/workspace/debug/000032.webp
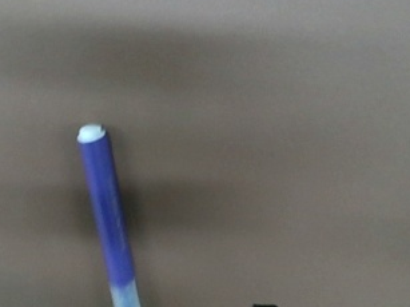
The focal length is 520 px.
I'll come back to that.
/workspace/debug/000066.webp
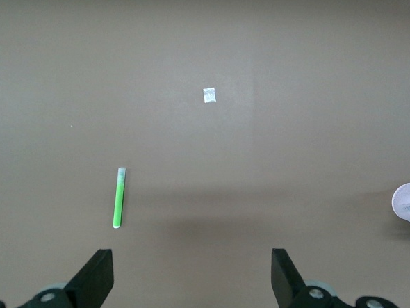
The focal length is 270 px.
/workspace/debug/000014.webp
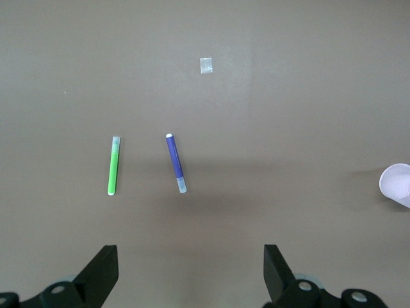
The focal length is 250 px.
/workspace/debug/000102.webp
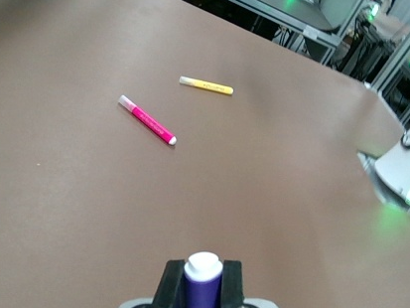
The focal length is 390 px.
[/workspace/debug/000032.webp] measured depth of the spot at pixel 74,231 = 30.1 centimeters
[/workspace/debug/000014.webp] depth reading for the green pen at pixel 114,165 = 54.5 centimeters
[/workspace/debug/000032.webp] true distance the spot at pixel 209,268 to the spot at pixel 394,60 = 15.4 centimeters
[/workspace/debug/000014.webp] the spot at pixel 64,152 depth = 55.0 centimeters
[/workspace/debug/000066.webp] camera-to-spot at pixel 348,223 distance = 57.3 centimeters
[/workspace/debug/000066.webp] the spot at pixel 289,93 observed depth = 56.0 centimeters
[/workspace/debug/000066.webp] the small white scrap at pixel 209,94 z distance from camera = 56.8 centimeters
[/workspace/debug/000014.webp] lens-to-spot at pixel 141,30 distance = 50.0 centimeters
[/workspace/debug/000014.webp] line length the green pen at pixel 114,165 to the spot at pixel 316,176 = 44.4 centimeters
